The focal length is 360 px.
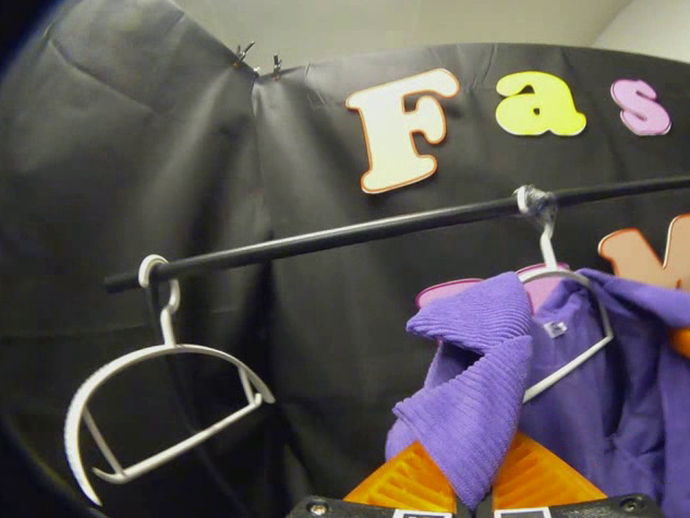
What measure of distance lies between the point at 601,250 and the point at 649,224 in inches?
6.71

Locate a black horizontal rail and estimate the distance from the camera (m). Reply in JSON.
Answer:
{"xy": [386, 229], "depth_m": 0.279}

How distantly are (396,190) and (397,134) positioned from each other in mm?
154

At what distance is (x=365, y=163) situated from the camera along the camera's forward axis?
0.755 m

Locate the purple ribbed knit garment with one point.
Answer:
(582,380)

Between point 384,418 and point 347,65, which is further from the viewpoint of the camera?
point 347,65

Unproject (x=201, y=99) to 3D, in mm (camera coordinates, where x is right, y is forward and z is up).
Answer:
(-337, 623, 356)

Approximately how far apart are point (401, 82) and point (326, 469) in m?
1.012

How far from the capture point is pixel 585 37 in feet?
4.512

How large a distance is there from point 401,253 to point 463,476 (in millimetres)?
627

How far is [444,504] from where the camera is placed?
0.075 meters

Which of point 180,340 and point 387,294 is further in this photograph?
point 387,294

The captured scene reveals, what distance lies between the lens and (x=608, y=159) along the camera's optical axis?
61.2cm

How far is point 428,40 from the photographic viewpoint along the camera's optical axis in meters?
1.623

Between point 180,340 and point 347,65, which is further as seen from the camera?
point 347,65

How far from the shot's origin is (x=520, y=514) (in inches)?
2.26

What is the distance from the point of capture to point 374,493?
8.4cm

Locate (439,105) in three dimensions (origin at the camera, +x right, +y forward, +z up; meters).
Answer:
(0.200, 0.738, 0.418)

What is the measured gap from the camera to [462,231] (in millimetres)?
674
